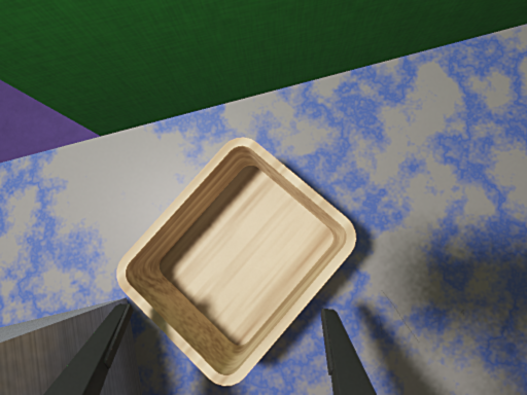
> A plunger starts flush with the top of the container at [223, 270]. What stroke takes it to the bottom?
Roughly 43mm.
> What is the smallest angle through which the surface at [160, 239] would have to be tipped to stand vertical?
Roughly 0 degrees.
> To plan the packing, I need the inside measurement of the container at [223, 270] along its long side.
Roughly 95mm.
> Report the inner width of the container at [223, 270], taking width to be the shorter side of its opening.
Roughly 77mm.
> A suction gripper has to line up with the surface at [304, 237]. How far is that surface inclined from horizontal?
Roughly 0 degrees.
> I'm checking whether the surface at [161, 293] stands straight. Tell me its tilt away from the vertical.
Roughly 0 degrees.
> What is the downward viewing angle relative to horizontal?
Roughly 81 degrees.
